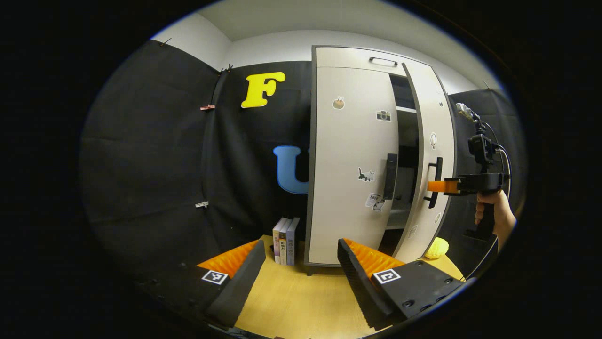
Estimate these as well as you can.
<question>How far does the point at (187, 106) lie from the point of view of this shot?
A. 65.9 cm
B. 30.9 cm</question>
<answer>A</answer>
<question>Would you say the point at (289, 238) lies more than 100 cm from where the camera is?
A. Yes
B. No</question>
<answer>B</answer>
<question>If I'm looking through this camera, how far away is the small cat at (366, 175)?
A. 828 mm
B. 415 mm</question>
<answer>B</answer>
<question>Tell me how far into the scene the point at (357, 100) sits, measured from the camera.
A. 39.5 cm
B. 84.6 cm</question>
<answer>A</answer>
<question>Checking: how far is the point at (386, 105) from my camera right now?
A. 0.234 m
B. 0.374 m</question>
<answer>B</answer>
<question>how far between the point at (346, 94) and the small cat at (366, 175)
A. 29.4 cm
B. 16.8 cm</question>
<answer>A</answer>
